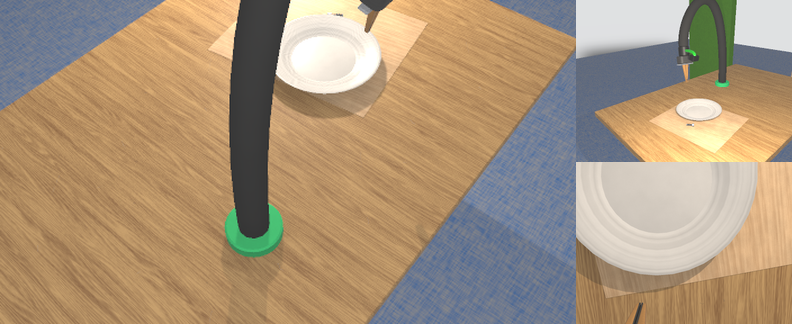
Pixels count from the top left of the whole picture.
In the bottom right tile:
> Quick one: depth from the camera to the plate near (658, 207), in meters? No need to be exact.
The camera is 0.25 meters from the plate near (658, 207).
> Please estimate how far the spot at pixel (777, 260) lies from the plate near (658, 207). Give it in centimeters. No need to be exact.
About 17 centimeters.
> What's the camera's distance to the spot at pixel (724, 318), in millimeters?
Depth: 288 millimeters.
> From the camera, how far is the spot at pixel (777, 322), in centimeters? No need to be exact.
The spot at pixel (777, 322) sits about 30 centimeters away.
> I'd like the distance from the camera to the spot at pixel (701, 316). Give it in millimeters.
Approximately 285 millimeters.
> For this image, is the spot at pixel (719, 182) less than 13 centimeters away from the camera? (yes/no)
No.
